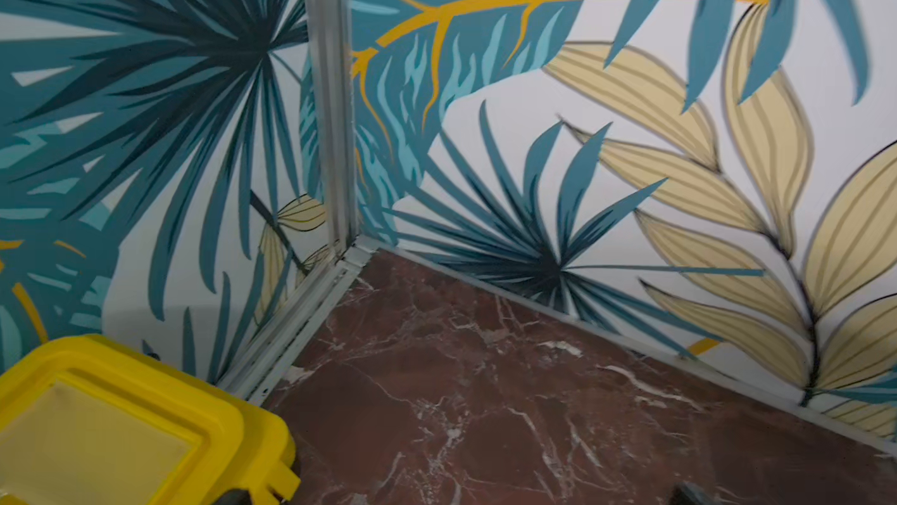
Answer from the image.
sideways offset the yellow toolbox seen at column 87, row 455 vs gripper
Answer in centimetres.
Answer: 19.9 to the left
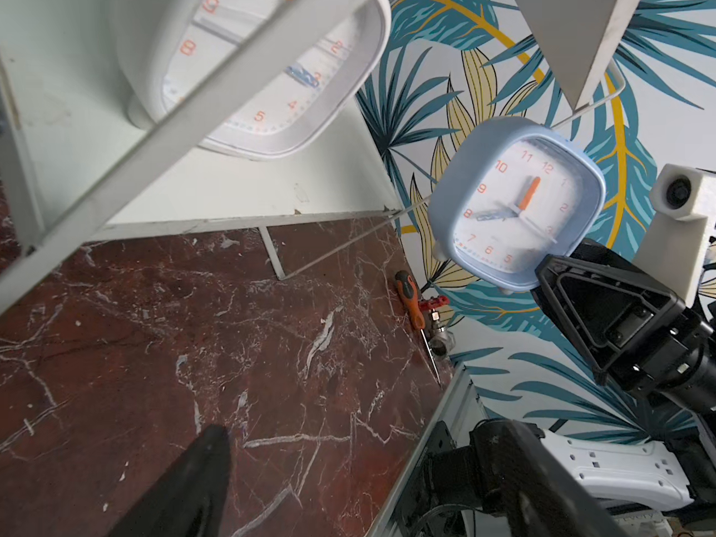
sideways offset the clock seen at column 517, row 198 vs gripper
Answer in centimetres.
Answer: 9.5 to the right
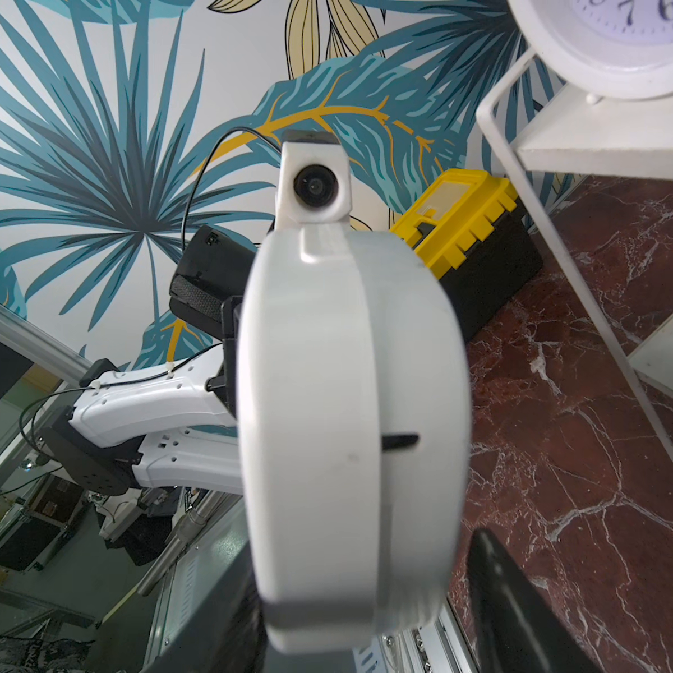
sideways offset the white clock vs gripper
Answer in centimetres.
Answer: 8.6 to the right
